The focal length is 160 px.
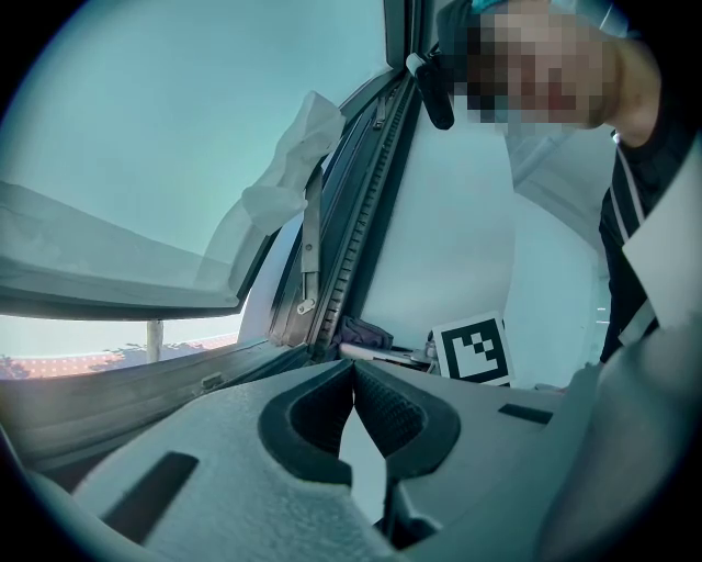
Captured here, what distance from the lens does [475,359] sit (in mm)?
109

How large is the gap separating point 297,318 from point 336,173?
0.926 feet

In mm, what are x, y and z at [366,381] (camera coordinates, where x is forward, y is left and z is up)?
(87, -9, -60)

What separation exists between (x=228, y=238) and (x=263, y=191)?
91mm

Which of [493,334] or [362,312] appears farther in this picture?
[362,312]

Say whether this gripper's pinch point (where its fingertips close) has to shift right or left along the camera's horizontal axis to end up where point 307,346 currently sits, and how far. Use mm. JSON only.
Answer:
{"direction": "left", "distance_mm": 72}

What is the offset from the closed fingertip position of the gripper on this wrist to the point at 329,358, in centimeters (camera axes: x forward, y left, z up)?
(9.6, 3.7, -5.4)

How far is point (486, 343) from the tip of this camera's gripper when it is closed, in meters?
0.105

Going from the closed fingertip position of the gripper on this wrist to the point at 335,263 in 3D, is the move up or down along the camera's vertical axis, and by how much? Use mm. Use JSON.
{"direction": "up", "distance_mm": 74}

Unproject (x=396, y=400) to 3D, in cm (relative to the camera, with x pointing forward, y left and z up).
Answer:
(6.5, -2.1, -5.7)

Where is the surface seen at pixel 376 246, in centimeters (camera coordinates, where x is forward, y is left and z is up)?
(28.1, -4.4, 5.5)

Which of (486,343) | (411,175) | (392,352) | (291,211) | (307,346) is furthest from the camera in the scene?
(411,175)

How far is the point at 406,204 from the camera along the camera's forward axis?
0.960 feet

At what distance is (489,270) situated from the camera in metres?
0.242

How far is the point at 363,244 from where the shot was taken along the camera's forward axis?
0.803ft

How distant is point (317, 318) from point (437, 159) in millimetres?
408

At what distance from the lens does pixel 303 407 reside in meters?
0.060

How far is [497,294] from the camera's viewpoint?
0.232m

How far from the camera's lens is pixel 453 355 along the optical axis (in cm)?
11.9

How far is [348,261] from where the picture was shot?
0.240m

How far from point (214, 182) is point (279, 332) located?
25.2cm

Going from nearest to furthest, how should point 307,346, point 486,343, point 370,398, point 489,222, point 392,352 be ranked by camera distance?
point 370,398
point 486,343
point 392,352
point 307,346
point 489,222

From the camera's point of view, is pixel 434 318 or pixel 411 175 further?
pixel 411 175

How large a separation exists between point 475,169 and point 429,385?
1.422ft

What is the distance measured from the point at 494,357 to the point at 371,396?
10.7 cm

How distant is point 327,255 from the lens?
0.260 meters

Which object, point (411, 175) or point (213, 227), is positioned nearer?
point (213, 227)
